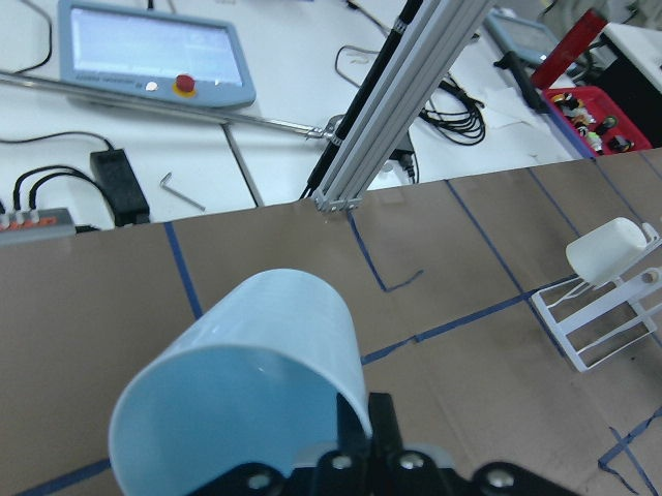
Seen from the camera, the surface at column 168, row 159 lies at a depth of 77.0 centimetres.
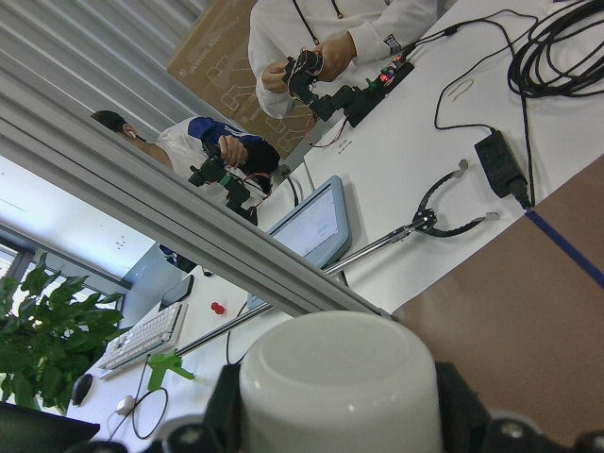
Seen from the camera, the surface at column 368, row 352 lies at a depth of 12.6 centimetres.
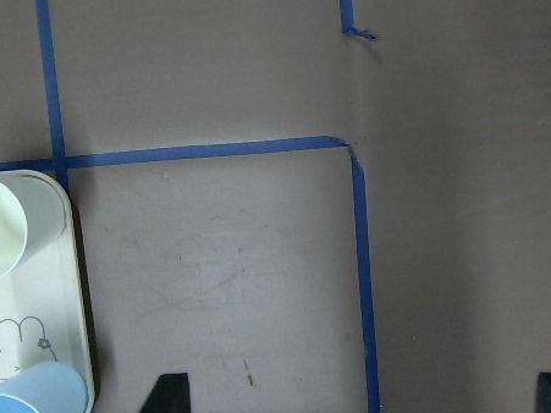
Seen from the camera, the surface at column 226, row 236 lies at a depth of 47.1 centimetres.
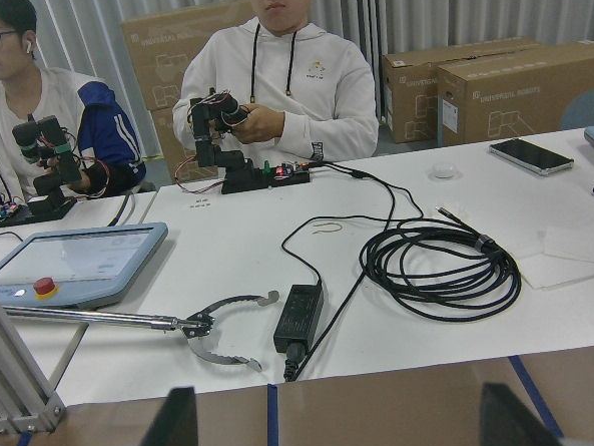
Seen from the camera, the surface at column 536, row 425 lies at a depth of 11.7 centimetres.
